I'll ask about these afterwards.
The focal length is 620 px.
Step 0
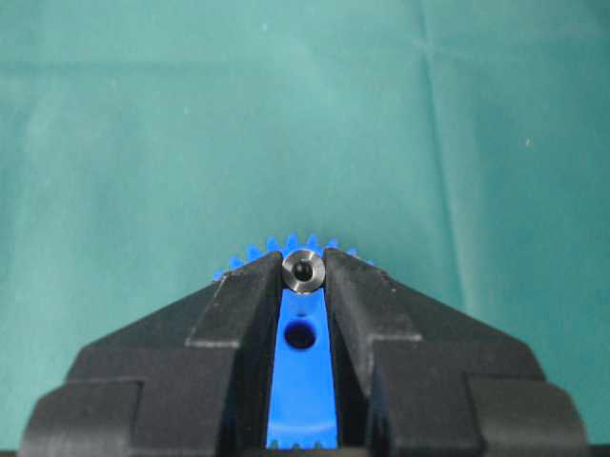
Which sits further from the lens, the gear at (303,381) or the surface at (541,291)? The surface at (541,291)
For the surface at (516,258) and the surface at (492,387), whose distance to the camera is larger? The surface at (516,258)
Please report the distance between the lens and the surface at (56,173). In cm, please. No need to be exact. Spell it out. Twenty-nine centimetres
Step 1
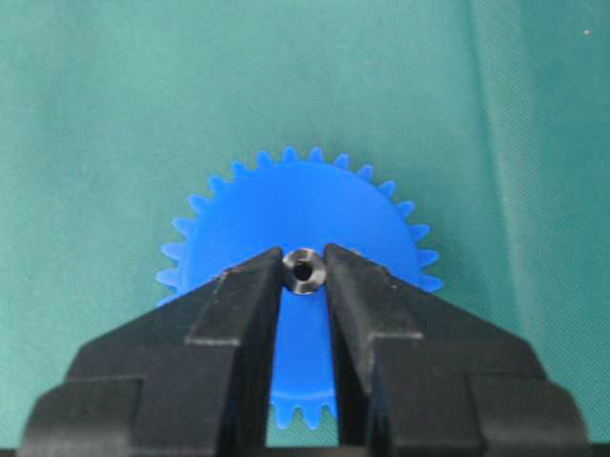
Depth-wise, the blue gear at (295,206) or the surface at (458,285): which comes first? The blue gear at (295,206)
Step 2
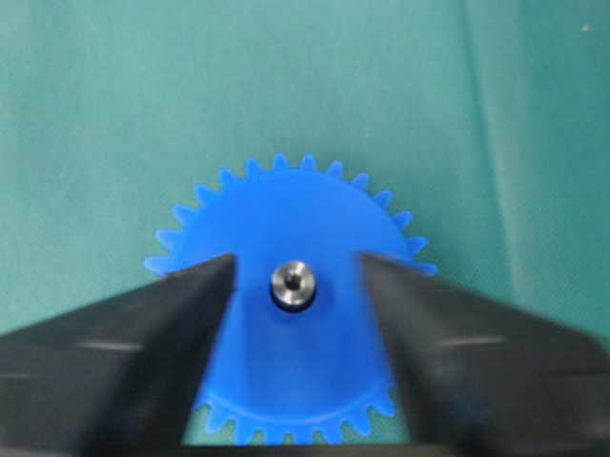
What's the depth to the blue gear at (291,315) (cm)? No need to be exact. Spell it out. Seventeen centimetres
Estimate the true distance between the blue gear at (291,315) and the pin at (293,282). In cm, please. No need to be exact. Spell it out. One centimetre
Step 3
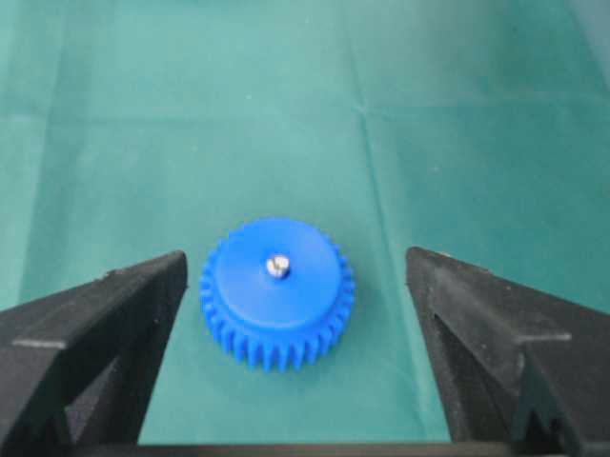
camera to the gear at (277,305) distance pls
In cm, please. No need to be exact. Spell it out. Thirty-five centimetres
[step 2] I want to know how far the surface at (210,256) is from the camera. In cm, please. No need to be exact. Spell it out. Eighteen centimetres
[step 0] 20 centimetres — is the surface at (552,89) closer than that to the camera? No
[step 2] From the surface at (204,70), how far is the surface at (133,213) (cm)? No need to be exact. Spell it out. Six centimetres
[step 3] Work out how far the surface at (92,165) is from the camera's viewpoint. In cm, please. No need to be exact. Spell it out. Forty-four centimetres
